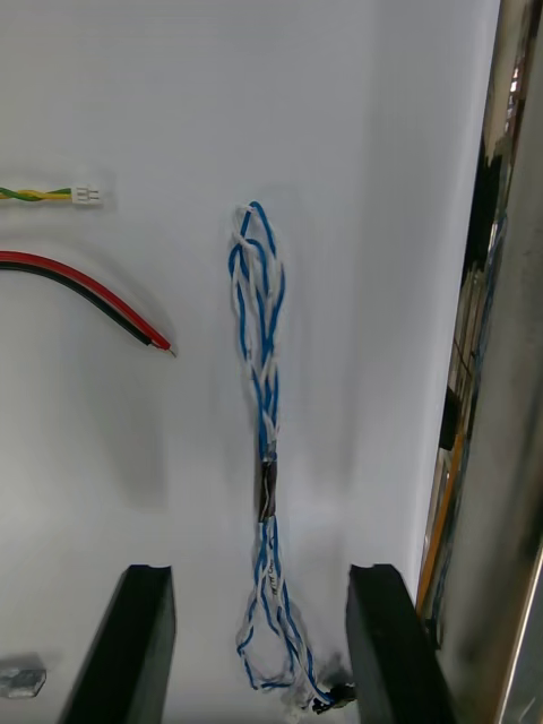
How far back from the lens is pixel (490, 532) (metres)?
roughly 0.108 metres

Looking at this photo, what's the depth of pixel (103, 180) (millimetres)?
roughly 95 millimetres

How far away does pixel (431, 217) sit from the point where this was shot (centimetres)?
roughly 10.1 centimetres

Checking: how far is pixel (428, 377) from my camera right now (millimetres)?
roughly 113 millimetres

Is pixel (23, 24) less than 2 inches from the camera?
no

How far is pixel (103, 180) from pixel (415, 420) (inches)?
roughly 3.7 inches

